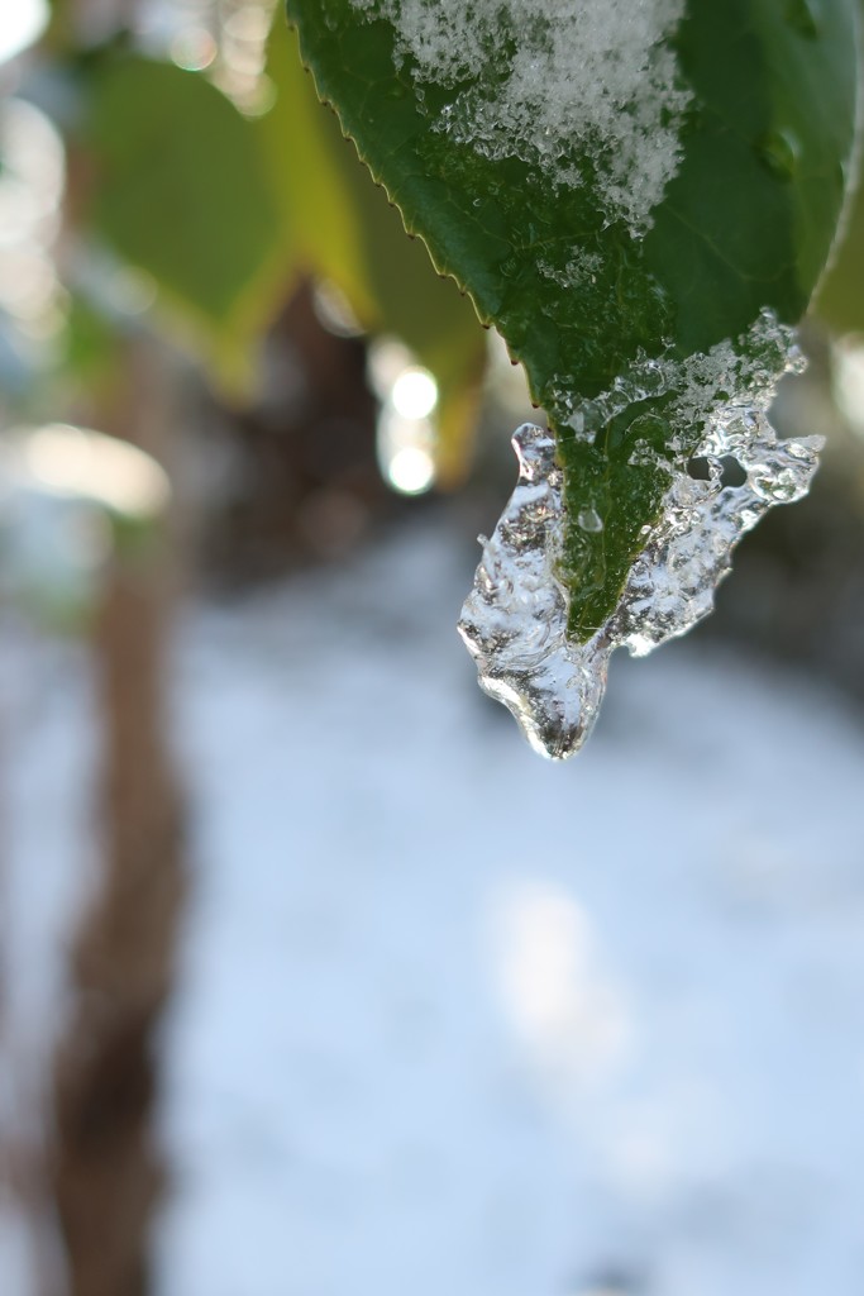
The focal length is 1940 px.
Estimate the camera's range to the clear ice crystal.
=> approximately 12.8 centimetres
